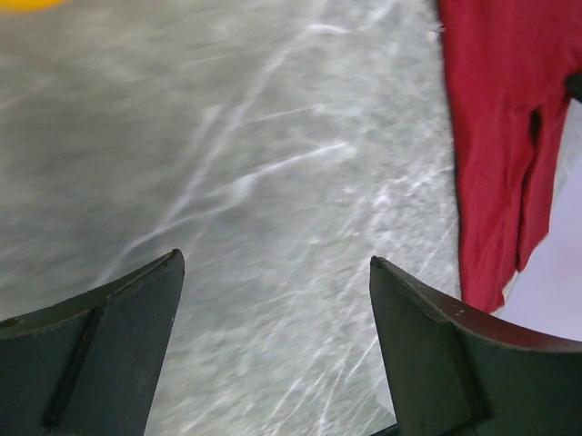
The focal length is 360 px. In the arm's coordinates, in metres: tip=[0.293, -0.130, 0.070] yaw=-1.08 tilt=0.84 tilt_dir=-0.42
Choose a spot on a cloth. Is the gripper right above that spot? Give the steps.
Cloth: pixel (512, 50)
Where the gripper would land: (205, 218)
Gap right in the image ≈ 0.303 m
Gap up in the image ≈ 0.091 m
Image right, in the arm's axes = (cos(yaw), sin(yaw)) = (cos(-1.08), sin(-1.08)) = (0.471, -0.882)
Image up, in the arm's axes = (-sin(yaw), cos(yaw)) = (0.882, 0.471)
Move = gap right × image right + gap up × image up = 0.303 × (0.471, -0.882) + 0.091 × (0.882, 0.471) = (0.223, -0.224) m
Goal = tip + move = (0.293, -0.130) + (0.223, -0.224) = (0.516, -0.354) m
Distance to move = √(0.223² + (-0.224)²) = 0.316 m
Lined up (within 0.02 m)? 0.316 ≥ 0.02, so no
